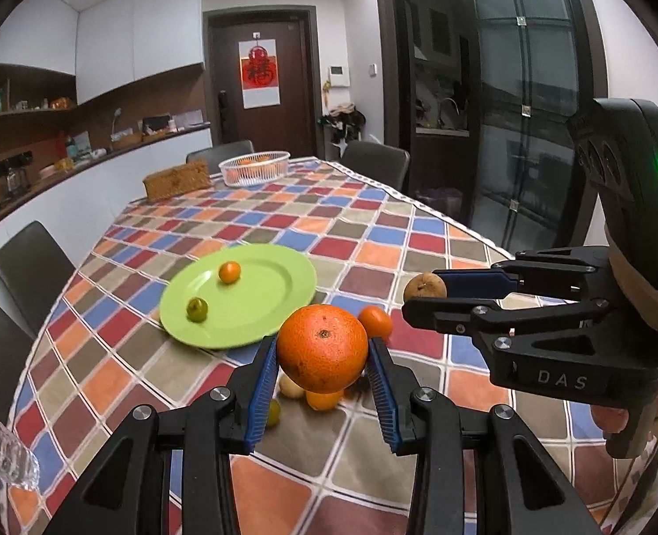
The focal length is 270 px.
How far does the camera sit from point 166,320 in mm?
289

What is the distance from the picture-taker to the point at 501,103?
986 millimetres

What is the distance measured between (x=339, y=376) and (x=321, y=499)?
0.13 meters

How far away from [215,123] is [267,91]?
0.57 m

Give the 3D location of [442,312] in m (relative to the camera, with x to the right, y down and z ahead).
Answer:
(0.059, 0.023, 0.130)

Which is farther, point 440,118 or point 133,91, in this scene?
point 440,118

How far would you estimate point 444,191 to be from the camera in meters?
2.28

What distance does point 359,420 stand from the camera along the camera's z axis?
0.674ft

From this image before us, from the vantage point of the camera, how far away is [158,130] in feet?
5.14

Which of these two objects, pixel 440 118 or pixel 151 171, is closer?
pixel 151 171

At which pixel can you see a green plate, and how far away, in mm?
[272,300], 341 mm

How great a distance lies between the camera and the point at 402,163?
0.71 meters

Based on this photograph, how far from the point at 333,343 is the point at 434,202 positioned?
2287 millimetres

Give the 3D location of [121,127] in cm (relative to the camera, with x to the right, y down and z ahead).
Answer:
(-164.1, -113.5, 147.1)

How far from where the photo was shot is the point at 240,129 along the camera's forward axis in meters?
2.11

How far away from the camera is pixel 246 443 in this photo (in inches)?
2.47

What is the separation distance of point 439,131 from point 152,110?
2.40m

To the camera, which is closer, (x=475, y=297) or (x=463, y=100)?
(x=475, y=297)
